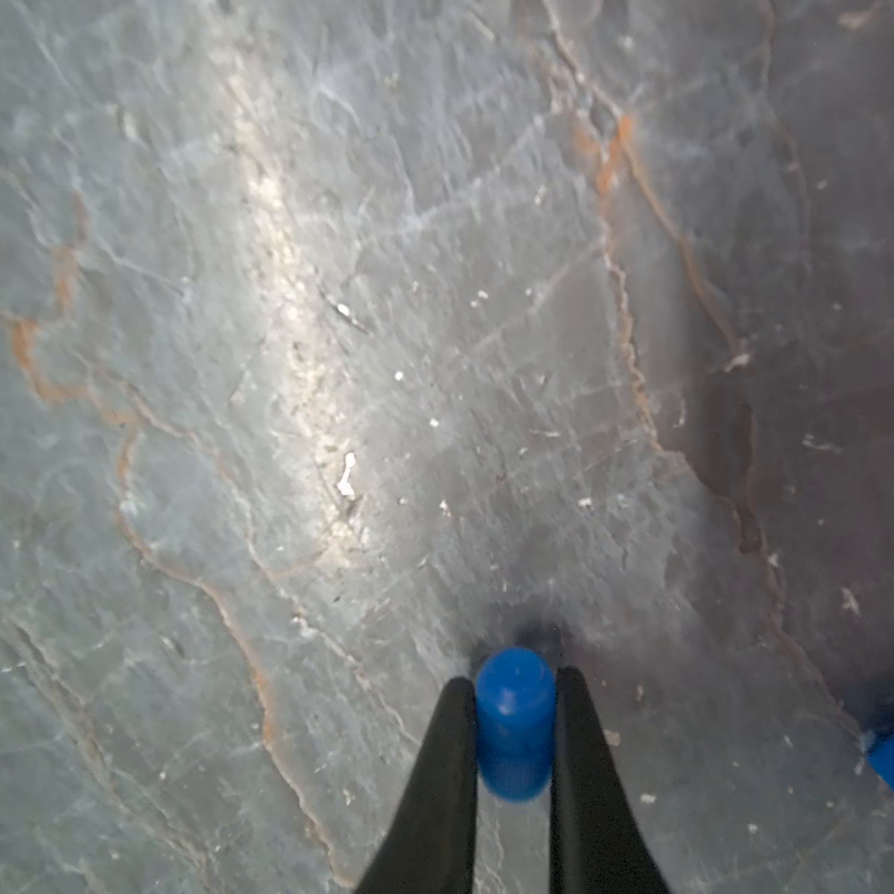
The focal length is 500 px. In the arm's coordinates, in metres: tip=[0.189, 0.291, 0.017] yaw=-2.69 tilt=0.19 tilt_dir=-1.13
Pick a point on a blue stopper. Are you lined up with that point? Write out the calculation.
Blue stopper: at (515, 726)
Spot straight below the gripper: (503, 718)
Gap right in the picture: about 0.002 m
Gap up in the picture: about 0.008 m
Picture right, in the arm's axes = (cos(yaw), sin(yaw)) = (cos(-2.69), sin(-2.69)) = (-0.900, -0.436)
Picture up, in the arm's axes = (-sin(yaw), cos(yaw)) = (0.436, -0.900)
Move = gap right * picture right + gap up * picture up = 0.002 * (-0.900, -0.436) + 0.008 * (0.436, -0.900) = (0.002, -0.008) m
Goal = tip + move = (0.189, 0.291) + (0.002, -0.008) = (0.191, 0.283) m
Length of the move = sqrt(0.002^2 + (-0.008)^2) = 0.008 m
Lined up (within 0.02 m)? 0.008 < 0.02, so yes
